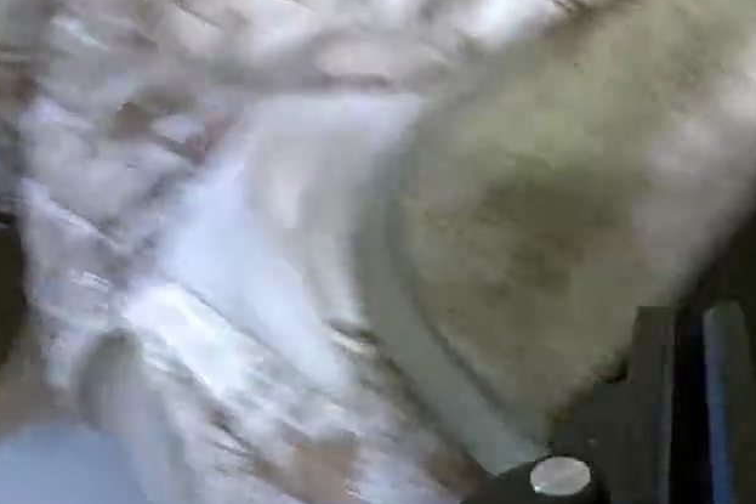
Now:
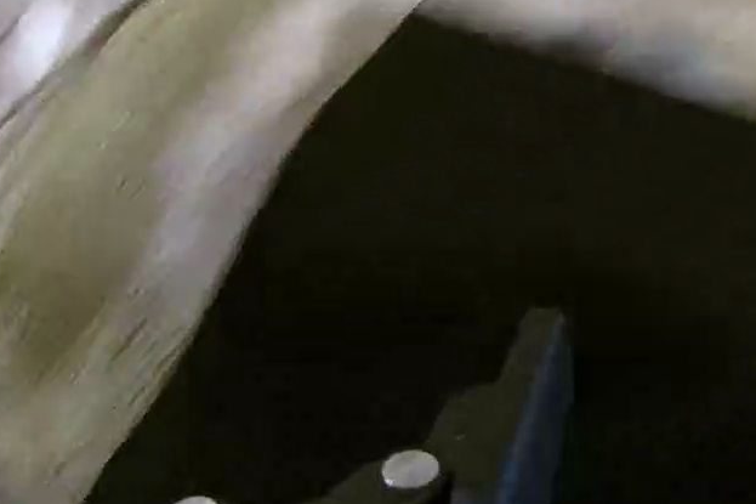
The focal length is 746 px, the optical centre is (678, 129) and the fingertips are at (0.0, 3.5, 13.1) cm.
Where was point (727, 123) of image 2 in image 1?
out of view
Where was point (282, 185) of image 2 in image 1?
out of view
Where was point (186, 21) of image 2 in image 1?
[660, 36]
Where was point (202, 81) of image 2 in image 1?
[680, 90]
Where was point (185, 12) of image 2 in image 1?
[658, 29]
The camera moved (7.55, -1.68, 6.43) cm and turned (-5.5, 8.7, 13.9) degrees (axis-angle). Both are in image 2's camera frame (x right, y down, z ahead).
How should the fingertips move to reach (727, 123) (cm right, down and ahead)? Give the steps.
Match in image 1: out of view, so can't triangulate
Depth ≈ 17.2 cm
Right of the camera = (x - centre x) × depth / focal length = (727 - 678) × 17.2 / 746 = 1.1 cm
Down from the camera = (y - centre y) × depth / focal length = (123 - 129) × 17.2 / 746 = -0.1 cm
From the fingertips = (right, down, depth) - fingertips = (1.1, -0.1, 17.2) - (0.0, 3.5, 13.1) = (1.1, -3.6, 4.1) cm
Between the fingers? no
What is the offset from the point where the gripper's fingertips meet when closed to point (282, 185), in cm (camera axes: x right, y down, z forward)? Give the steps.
Match in image 1: out of view, so can't triangulate
Depth ≈ 14.1 cm
Right of the camera ≈ -8.3 cm
Down from the camera ≈ 1.2 cm
From the fingertips = (right, down, depth) - fingertips = (-8.3, 1.2, 14.1) - (0.0, 3.5, 13.1) = (-8.3, -2.3, 1.0) cm
Between the fingers? no
